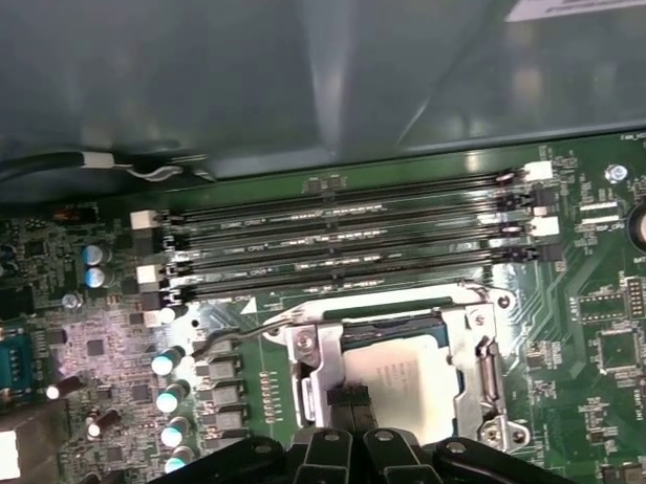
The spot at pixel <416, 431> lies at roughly 16.1 centimeters from the camera.
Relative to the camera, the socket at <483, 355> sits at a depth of 16.3 centimeters.
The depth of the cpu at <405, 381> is 16.2 centimeters.
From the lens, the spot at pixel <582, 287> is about 16.9 centimeters away.
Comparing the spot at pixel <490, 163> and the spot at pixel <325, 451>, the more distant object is the spot at pixel <490, 163>.
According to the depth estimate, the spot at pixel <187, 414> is 17.1 centimeters from the camera.
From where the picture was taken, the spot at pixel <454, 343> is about 16.3 centimeters away.
